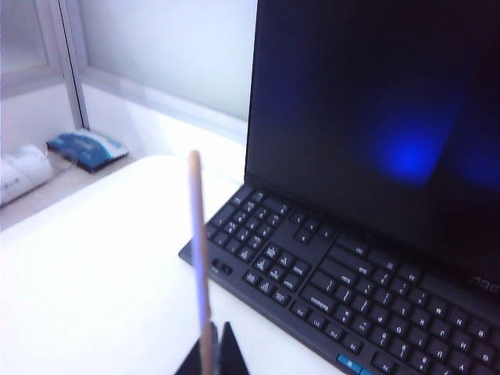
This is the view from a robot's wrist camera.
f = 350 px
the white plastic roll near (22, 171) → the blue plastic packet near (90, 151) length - 136 mm
